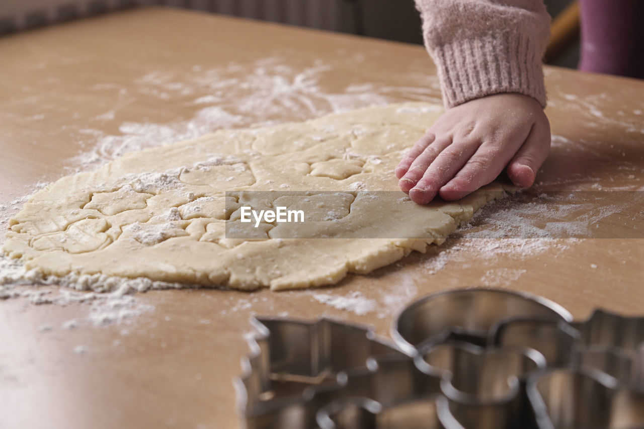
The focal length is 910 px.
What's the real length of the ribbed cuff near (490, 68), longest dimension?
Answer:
6.9 centimeters
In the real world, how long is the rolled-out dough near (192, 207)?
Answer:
29.4 centimeters
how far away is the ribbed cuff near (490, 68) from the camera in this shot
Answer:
60.0 centimeters
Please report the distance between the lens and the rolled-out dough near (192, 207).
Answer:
54.0 centimeters
